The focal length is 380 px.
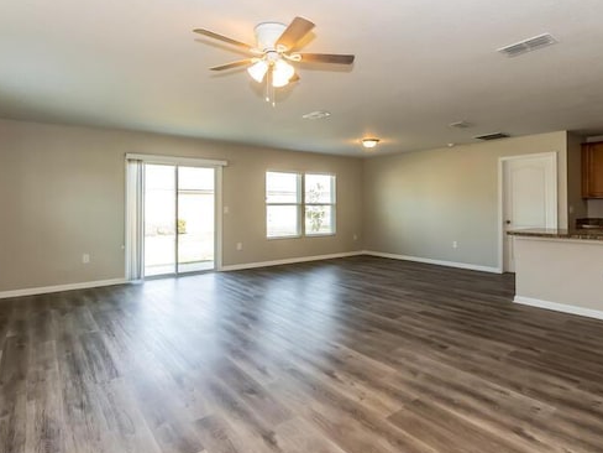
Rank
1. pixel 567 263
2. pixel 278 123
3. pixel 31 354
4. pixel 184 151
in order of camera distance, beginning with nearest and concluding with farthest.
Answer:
pixel 31 354 < pixel 567 263 < pixel 278 123 < pixel 184 151

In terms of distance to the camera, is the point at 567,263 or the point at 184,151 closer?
the point at 567,263

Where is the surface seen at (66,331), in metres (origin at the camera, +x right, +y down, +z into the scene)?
(-2.37, 1.06, 3.94)

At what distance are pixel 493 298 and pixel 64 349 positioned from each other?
16.1 ft

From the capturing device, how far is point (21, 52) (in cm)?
311

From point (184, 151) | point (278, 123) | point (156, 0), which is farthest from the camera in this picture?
point (184, 151)

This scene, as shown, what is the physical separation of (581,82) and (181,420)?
450 cm

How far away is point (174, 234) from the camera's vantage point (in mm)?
6840

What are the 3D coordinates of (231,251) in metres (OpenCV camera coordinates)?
(-1.35, 0.50, 7.46)

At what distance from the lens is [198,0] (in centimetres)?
227

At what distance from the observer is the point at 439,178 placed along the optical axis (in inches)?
303

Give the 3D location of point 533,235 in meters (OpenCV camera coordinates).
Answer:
(2.90, 0.12, 4.54)

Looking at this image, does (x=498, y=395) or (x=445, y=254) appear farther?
(x=445, y=254)

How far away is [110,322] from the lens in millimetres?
4197

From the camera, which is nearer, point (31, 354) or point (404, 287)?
point (31, 354)

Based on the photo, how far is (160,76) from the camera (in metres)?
3.59

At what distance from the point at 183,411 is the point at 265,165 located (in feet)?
19.7

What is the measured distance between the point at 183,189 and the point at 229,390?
4.90 m

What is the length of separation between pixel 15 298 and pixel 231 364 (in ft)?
13.3

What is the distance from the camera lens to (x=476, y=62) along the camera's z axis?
310 cm

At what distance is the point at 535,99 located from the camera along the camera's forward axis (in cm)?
414

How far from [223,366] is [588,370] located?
2.81 meters

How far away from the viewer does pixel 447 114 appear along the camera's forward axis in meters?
4.84
